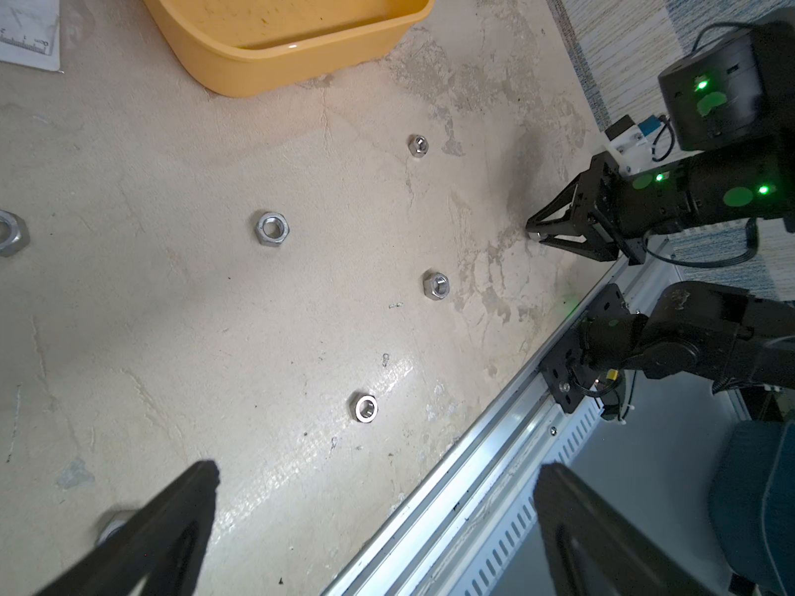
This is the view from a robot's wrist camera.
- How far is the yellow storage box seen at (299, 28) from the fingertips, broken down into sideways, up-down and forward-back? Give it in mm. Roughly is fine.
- Left by 75 mm / up by 149 mm / forward by 307 mm.
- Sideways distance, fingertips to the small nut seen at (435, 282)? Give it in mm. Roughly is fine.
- Right by 53 mm.
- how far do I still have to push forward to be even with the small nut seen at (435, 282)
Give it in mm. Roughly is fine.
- 246 mm.
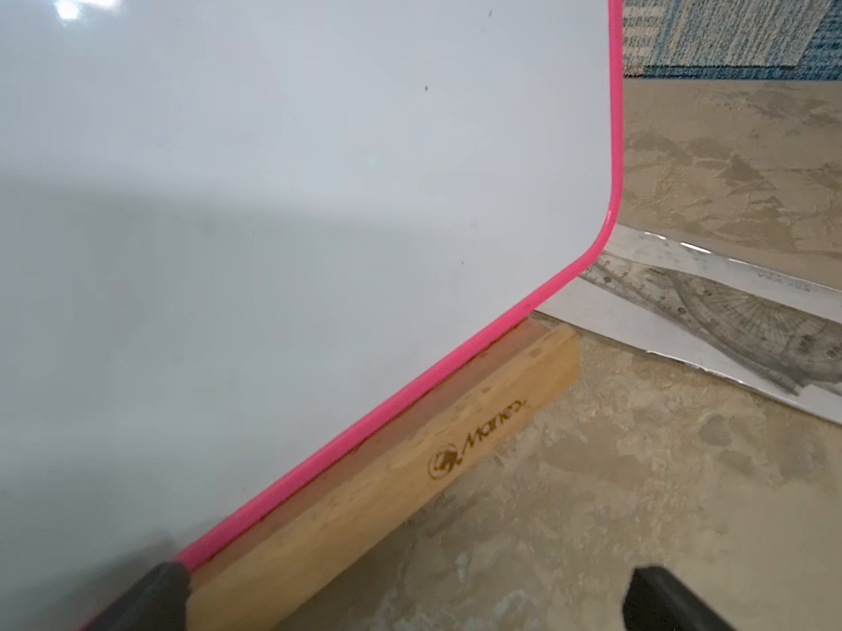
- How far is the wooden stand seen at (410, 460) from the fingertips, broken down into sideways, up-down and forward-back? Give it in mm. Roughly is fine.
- Left by 2 mm / up by 9 mm / forward by 26 mm.
